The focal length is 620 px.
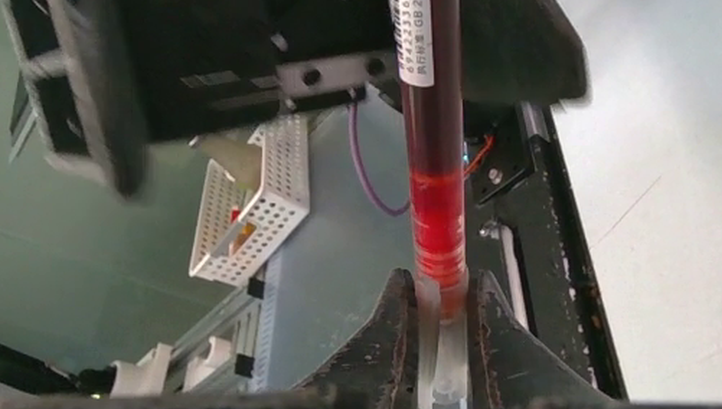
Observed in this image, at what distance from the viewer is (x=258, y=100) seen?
0.598 feet

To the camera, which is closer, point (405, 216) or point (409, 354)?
point (409, 354)

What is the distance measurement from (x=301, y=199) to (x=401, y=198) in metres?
0.231

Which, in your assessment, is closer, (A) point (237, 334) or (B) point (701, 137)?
(B) point (701, 137)

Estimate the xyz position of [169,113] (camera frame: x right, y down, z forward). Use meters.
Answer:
(-0.051, -0.025, 0.176)

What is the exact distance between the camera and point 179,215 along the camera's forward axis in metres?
1.657

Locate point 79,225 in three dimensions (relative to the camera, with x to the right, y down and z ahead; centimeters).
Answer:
(-68.3, 5.2, 163.7)

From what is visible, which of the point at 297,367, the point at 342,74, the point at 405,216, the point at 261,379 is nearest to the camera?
the point at 342,74

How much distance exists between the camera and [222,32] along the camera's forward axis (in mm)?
177

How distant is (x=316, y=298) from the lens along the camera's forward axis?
0.798 metres

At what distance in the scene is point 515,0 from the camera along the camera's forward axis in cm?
13.2

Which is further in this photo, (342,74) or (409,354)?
(342,74)

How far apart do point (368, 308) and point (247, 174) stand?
1.177 ft

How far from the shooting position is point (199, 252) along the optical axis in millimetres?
1012

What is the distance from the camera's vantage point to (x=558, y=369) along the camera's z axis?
83 millimetres

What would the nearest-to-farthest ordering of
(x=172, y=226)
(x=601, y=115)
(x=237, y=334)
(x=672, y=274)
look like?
1. (x=672, y=274)
2. (x=601, y=115)
3. (x=237, y=334)
4. (x=172, y=226)

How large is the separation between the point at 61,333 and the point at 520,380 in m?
1.974

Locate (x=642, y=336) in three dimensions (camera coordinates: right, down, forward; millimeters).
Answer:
(189, 89, 395)

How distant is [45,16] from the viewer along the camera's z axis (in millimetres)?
158

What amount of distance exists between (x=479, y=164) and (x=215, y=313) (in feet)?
1.933

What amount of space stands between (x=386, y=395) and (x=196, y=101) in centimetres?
12.3

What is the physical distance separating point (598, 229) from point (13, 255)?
1.589m

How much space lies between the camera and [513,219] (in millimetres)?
549
